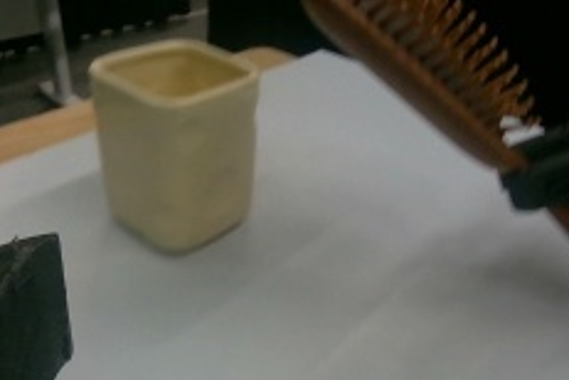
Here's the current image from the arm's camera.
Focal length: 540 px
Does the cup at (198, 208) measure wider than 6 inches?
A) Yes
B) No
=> B
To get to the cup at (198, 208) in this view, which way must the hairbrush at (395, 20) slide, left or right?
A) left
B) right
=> A
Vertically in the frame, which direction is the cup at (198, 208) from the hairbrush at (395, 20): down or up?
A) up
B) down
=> B
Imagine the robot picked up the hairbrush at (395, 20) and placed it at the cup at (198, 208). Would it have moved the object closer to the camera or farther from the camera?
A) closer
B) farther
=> B
